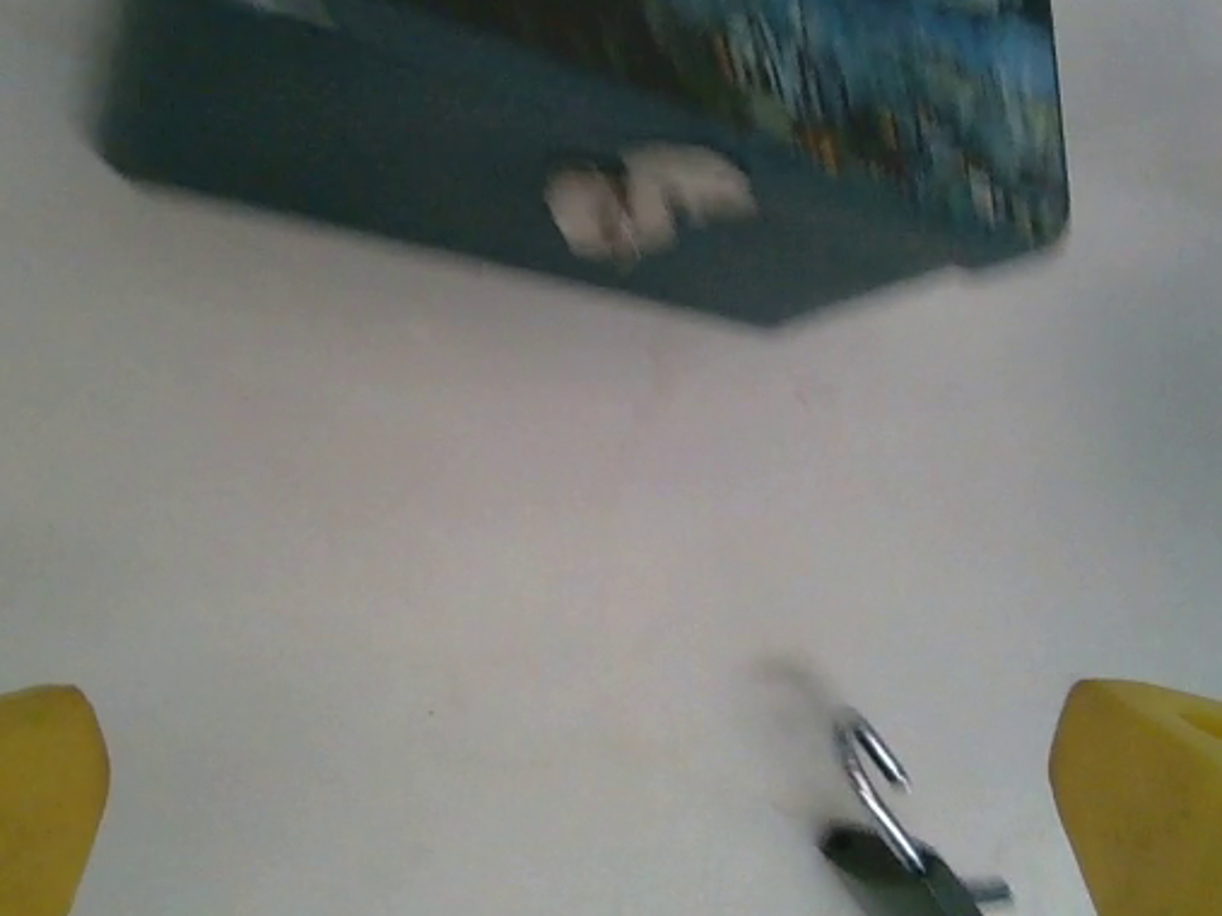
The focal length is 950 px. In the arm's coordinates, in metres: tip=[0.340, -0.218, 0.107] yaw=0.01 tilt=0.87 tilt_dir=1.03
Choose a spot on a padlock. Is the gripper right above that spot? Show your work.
Padlock: pixel (926, 912)
Where the gripper would land: (310, 693)
Offset right in the picture ≈ 0.131 m
Offset up in the picture ≈ -0.049 m
Picture right, in the arm's axes = (cos(yaw), sin(yaw)) = (cos(0.01), sin(0.01)) = (1.000, 0.010)
Picture up, in the arm's axes = (-sin(yaw), cos(yaw)) = (-0.010, 1.000)
Move = offset right × picture right + offset up × picture up = 0.131 × (1.000, 0.010) + (-0.049) × (-0.010, 1.000) = (0.131, -0.048) m
New position = tip + move = (0.340, -0.218) + (0.131, -0.048) = (0.471, -0.266) m
Length of the move = √(0.131² + (-0.048)²) = 0.140 m
Lined up (within 0.02 m)? 0.140 ≥ 0.02, so no
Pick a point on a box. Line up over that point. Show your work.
Box: pixel (717, 59)
Where the gripper would land: (310, 693)
Offset right in the picture ≈ 0.035 m
Offset up in the picture ≈ 0.095 m
Picture right, in the arm's axes = (cos(yaw), sin(yaw)) = (cos(0.01), sin(0.01)) = (1.000, 0.010)
Picture up, in the arm's axes = (-sin(yaw), cos(yaw)) = (-0.010, 1.000)
Move = offset right × picture right + offset up × picture up = 0.035 × (1.000, 0.010) + 0.095 × (-0.010, 1.000) = (0.034, 0.095) m
New position = tip + move = (0.340, -0.218) + (0.034, 0.095) = (0.374, -0.123) m
Length of the move = √(0.034² + 0.095²) = 0.101 m
Lined up already (within 0.02 m)? 0.101 ≥ 0.02, so no
